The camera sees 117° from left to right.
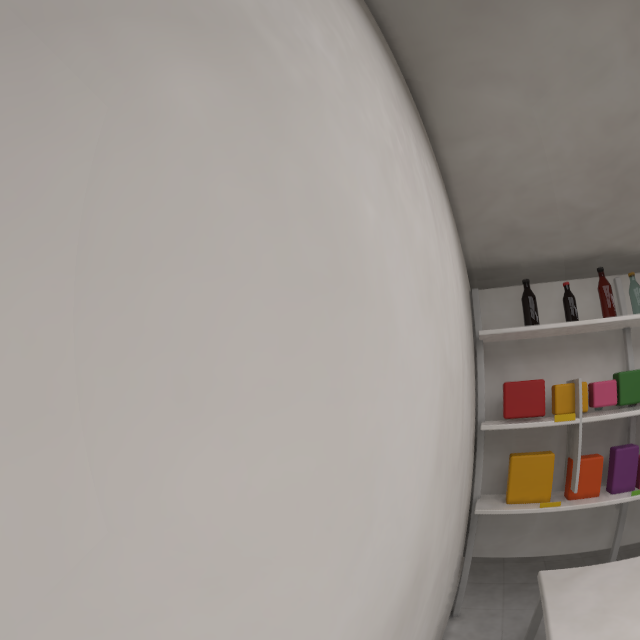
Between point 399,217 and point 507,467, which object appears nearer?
point 399,217

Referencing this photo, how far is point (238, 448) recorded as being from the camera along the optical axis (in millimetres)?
94

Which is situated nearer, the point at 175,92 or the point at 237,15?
the point at 175,92

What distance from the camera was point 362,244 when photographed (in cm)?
20.9

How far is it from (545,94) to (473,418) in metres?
1.648

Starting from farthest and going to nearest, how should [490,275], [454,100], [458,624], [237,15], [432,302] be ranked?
[490,275] > [458,624] > [454,100] > [432,302] > [237,15]

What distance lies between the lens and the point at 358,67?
0.927 feet

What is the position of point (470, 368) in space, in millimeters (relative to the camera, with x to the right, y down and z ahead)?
(732, 236, 1396)

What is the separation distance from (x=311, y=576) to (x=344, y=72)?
1.242 feet

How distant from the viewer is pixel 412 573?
29.5cm

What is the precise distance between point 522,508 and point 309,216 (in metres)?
1.929

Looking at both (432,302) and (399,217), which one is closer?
(399,217)

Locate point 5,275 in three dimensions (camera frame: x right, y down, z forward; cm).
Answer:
(-6.2, -0.9, 3.9)

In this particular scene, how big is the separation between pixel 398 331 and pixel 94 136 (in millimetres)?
251

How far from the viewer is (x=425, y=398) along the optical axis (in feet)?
1.158

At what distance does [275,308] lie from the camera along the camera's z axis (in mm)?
119

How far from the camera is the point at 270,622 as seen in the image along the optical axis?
0.087 m

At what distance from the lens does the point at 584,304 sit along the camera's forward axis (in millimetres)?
1621

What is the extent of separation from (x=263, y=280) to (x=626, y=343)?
2355 millimetres

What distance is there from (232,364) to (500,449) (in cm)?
220.7

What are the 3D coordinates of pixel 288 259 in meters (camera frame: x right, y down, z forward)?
(-0.013, -0.025, 0.129)

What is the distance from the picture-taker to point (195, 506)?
0.075m

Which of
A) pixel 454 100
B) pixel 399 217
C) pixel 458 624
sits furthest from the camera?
pixel 458 624
